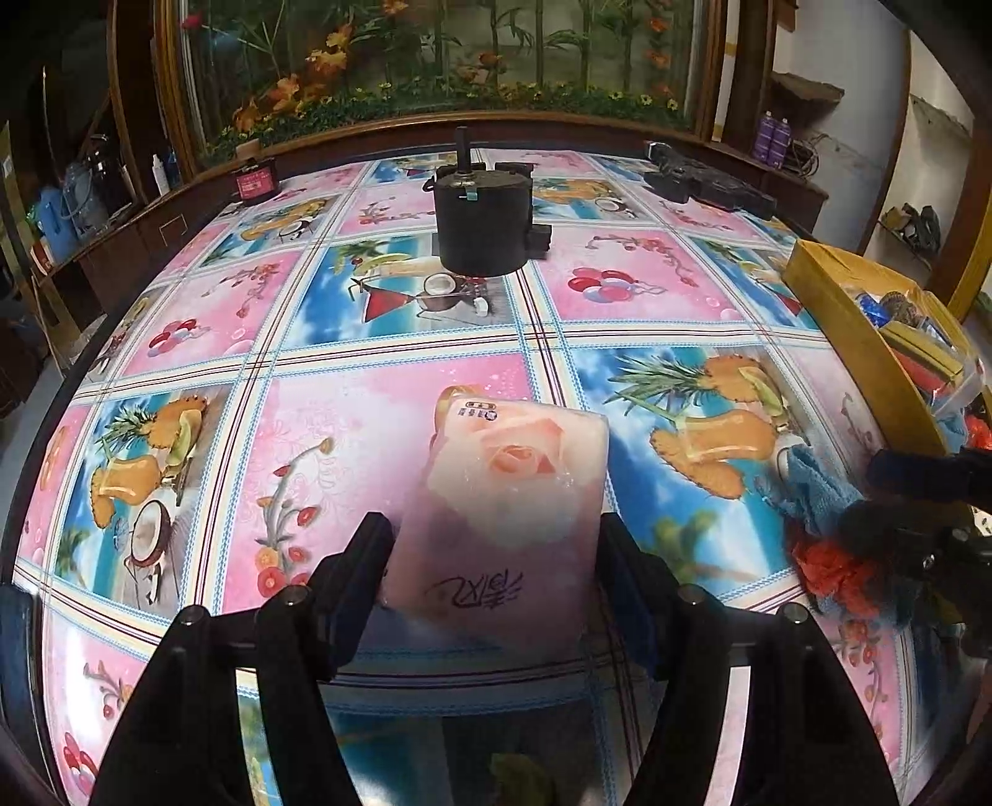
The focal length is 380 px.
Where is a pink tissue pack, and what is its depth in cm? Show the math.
Position in the image: (515, 490)
Edge pixels: (414, 498), (596, 542)
Apparent size = sqrt((596 - 414)^2 + (542 - 498)^2) = 187 px
Actual size ≈ 5.3 cm
Depth = focal length * actual size / apparent size = 380 * 5.3 / 187 = 10.8 cm
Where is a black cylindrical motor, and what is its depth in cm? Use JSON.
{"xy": [481, 217], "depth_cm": 19.0}
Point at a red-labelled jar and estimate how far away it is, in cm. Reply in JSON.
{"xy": [255, 180], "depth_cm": 34.6}
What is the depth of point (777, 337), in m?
0.194
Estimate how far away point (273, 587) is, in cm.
10.9
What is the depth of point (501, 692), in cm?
9.2
